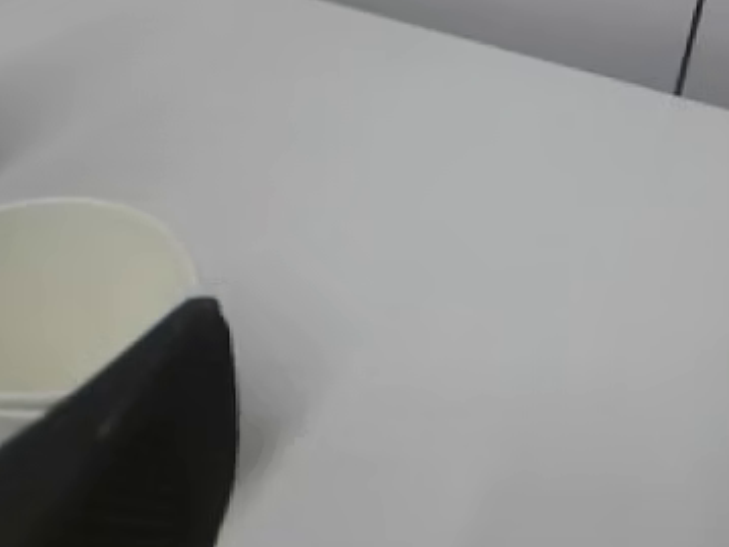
Work out how far left or right the cup at (x=5, y=308) is from the claw.
Answer:
0.128m to the left
Could you estimate how far the cup at (x=5, y=308) is from the camera?
Answer:
about 0.268m
